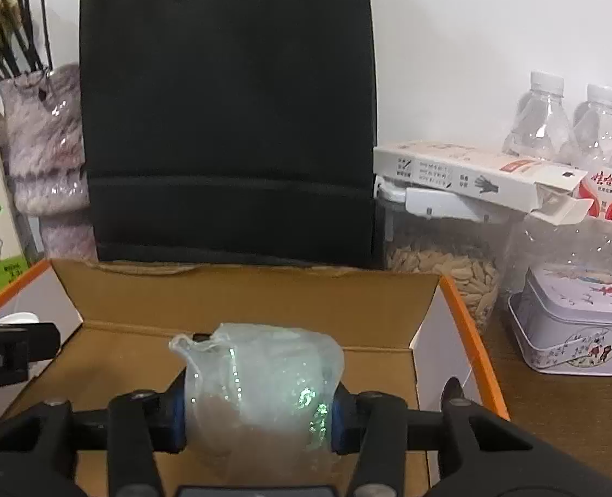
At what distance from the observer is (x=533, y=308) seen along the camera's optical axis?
28.6cm

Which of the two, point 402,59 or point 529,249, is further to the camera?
point 402,59

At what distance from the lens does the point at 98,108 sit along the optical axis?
0.30 m

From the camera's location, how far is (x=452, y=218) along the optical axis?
0.29 meters

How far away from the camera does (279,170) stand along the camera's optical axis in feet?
0.95

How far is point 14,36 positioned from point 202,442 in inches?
16.70

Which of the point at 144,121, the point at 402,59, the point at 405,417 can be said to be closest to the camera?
the point at 405,417

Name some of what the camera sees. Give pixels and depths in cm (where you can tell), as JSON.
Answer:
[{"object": "tin", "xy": [573, 323], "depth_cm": 25.4}, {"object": "crumpled clear plastic bag", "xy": [257, 383]}, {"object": "grain jar", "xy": [442, 258], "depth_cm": 30.2}]

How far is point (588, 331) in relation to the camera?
254 millimetres

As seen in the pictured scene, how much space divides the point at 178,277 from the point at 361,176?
15.4 cm

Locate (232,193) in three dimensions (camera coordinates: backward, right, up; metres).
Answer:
(-0.306, -0.055, 0.042)

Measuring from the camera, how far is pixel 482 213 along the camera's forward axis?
10.44 inches

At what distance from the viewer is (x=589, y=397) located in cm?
24.5

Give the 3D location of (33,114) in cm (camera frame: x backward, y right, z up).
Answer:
(-30.2, -24.8, 13.2)

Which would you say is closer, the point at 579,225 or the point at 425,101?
the point at 579,225

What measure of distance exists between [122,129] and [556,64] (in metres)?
0.40

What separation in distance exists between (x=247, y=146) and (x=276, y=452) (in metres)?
0.23

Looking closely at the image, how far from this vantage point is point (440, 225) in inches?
11.57
